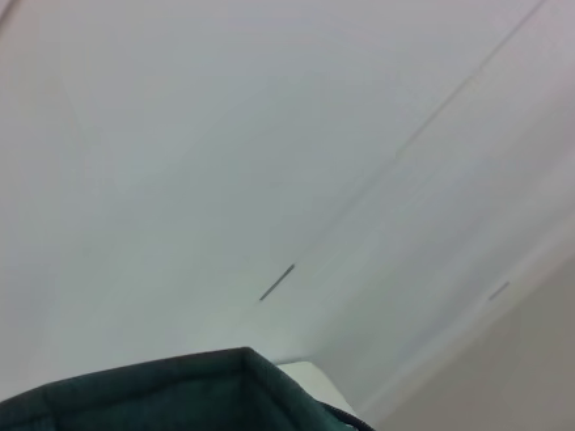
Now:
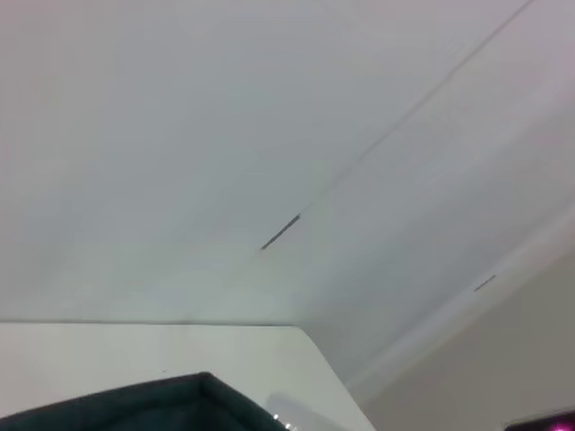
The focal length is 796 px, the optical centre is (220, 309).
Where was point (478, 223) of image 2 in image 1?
[482, 241]
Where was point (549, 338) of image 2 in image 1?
[567, 340]
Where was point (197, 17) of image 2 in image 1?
[164, 115]
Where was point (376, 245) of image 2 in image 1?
[378, 277]
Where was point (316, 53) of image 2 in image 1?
[290, 125]
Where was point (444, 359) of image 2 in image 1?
[463, 367]
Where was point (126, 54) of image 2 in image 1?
[97, 158]
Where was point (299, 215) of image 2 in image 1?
[294, 264]
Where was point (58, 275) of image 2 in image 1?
[55, 355]
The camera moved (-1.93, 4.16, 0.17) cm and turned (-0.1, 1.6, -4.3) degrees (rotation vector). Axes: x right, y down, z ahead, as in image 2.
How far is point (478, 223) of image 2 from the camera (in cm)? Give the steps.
Match in image 1: (482, 241)
Lens distortion: small
Corrected for the turn = (482, 241) rotated by (0.1, -1.6, 4.3) degrees = (462, 259)
Shift in y = 259 - 223 = 36 px
Pixels from centre = 259 - 309 = -50 px
Depth = (focal length * move down - pixels from centre * move ahead) / shift = (796 * 4.16 - (-50) * 0.17) / 36 = (3311.36 - (-8.5)) / 36 = 3319.86 / 36 = 92.2 cm
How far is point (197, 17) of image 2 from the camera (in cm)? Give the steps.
Match in image 1: (164, 115)
Lens distortion: small
Corrected for the turn = (164, 115) rotated by (0.1, -1.6, 4.3) degrees = (156, 109)
Shift in y = 109 - 17 = 92 px
Pixels from centre = 109 - 309 = -200 px
Depth = (focal length * move down - pixels from centre * move ahead) / shift = (796 * 4.16 - (-200) * 0.17) / 92 = (3311.36 - (-34)) / 92 = 3345.36 / 92 = 36.4 cm
